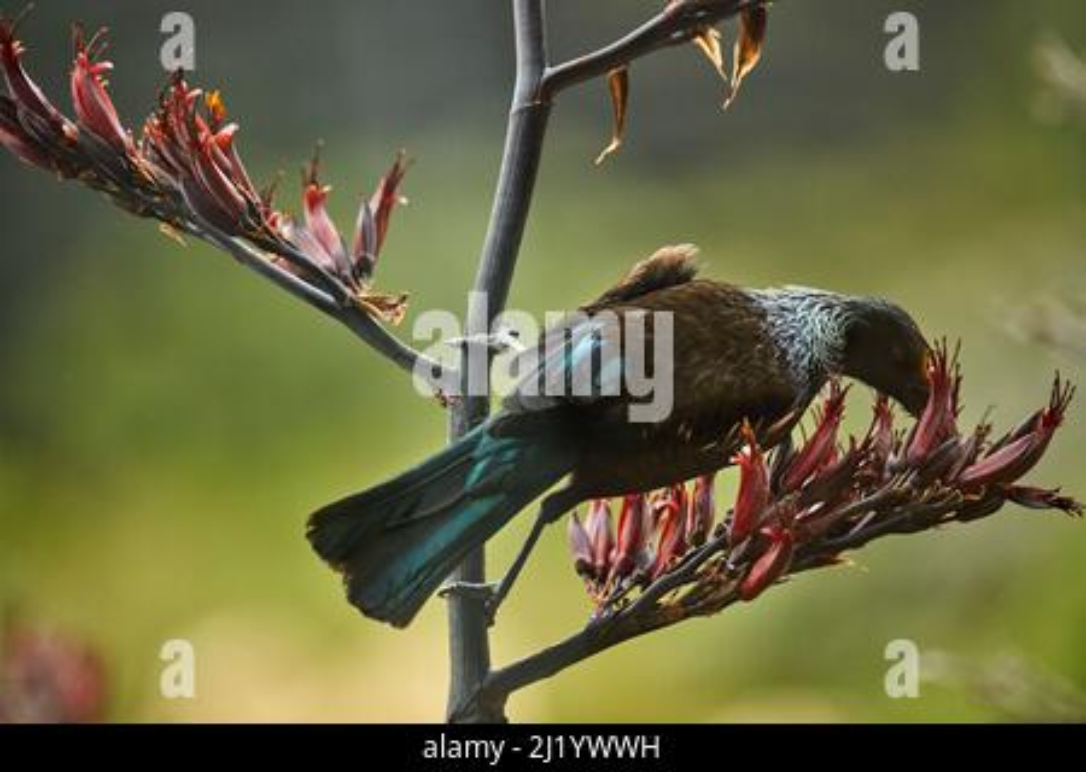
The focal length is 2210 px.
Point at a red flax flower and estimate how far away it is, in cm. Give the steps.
Position in the image: (824, 503)
Edge pixels: (587, 585), (1065, 416)
Apparent size = √((1065 − 587)² + (585 − 416)²) = 507 px
Real size ≈ 19.9 cm
Distance from the camera = focal length × real size ÷ apparent size = 2210 × 19.9 ÷ 507 = 86.7 cm
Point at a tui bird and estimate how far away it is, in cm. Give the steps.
Position in the image: (599, 430)
Edge pixels: (329, 560), (894, 305)
Apparent size = √((894 − 329)² + (560 − 305)²) = 620 px
Real size ≈ 24.9 cm
Distance from the camera = focal length × real size ÷ apparent size = 2210 × 24.9 ÷ 620 = 88.8 cm
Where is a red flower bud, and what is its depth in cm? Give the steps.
Position in the image: (95, 95)
Edge pixels: (78, 30), (117, 148)
Apparent size = √((117 − 78)² + (148 − 30)²) = 124 px
Real size ≈ 4.9 cm
Distance from the camera = focal length × real size ÷ apparent size = 2210 × 4.9 ÷ 124 = 87.3 cm
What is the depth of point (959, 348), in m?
0.987
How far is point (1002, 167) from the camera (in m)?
1.019
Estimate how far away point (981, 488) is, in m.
0.873
